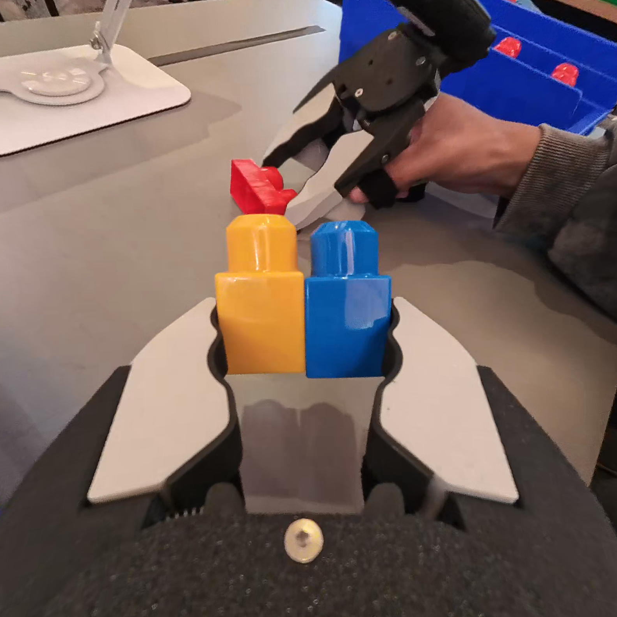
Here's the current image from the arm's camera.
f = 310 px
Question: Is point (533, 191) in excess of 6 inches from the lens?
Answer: Yes.

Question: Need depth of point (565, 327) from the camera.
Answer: 10.1 inches.

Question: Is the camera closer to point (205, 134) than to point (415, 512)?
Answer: No.

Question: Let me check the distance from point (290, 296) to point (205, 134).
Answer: 12.0 inches.

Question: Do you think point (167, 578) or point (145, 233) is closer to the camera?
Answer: Point (167, 578).

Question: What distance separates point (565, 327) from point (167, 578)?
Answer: 12.4 inches.

